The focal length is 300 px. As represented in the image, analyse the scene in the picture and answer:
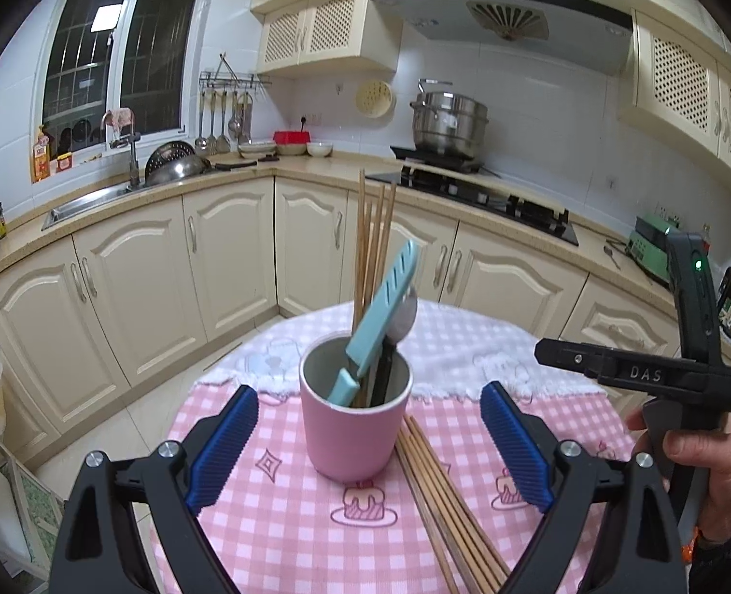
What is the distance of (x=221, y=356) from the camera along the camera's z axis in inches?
49.20

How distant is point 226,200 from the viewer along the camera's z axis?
1027 mm

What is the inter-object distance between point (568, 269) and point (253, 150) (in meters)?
1.554

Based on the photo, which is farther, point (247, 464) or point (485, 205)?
point (485, 205)

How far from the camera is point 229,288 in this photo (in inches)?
47.79

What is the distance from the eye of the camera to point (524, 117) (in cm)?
98.3

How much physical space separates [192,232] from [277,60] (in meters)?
1.097

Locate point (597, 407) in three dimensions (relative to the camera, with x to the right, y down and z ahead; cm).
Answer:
(32.9, 15.4, 30.4)

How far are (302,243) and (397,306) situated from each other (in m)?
1.106

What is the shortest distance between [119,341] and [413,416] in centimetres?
108.8

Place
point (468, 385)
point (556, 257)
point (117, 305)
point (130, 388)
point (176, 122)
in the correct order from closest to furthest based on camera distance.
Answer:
point (468, 385) < point (556, 257) < point (117, 305) < point (130, 388) < point (176, 122)

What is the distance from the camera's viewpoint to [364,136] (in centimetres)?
146.9

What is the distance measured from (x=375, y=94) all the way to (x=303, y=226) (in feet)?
2.726

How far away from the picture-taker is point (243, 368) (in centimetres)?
32.4

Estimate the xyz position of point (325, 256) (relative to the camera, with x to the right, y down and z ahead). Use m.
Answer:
(-0.159, -0.162, 1.180)

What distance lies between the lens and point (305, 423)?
21.5 centimetres

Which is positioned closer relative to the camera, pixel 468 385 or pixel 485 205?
pixel 468 385

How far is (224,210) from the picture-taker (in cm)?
103.8

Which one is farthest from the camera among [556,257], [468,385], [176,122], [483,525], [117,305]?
[176,122]

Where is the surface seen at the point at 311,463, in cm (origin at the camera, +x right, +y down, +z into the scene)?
(-5.0, 15.1, 23.9)

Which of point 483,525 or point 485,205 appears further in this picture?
point 485,205

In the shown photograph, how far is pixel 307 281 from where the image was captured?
4.287 feet

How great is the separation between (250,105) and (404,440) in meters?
1.850
